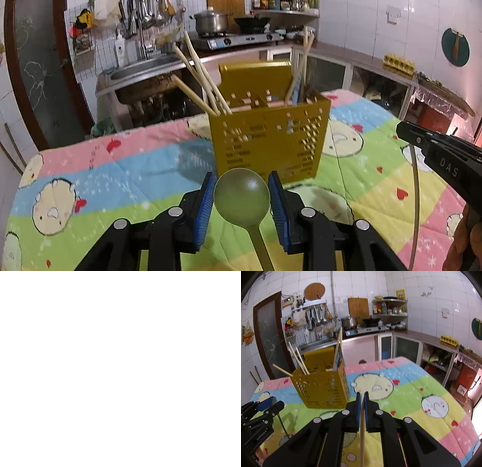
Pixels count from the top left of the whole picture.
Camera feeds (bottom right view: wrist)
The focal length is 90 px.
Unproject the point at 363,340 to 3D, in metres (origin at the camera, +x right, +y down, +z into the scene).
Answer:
(0.029, -0.423, 1.284)

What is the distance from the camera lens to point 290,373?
1361 millimetres

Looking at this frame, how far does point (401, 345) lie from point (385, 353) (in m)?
0.32

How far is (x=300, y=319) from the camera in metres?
0.99

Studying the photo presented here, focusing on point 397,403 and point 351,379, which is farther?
point 351,379

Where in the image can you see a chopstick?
[362,434]

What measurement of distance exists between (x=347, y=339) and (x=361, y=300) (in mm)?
1052

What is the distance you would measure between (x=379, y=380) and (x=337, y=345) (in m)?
0.20

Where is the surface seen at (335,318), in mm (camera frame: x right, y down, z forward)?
(-449, -873, 1349)

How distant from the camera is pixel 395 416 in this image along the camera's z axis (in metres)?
0.21

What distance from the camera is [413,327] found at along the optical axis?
1560mm

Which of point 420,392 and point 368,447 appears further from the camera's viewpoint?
point 420,392

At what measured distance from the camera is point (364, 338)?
1.28m

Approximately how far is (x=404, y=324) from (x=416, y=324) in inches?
9.73

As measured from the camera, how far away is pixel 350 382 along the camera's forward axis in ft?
1.16

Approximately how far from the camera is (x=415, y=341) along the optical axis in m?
1.11

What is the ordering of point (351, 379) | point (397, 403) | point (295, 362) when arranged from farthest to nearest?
1. point (295, 362)
2. point (351, 379)
3. point (397, 403)

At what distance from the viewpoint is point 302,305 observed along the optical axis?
3.140 ft
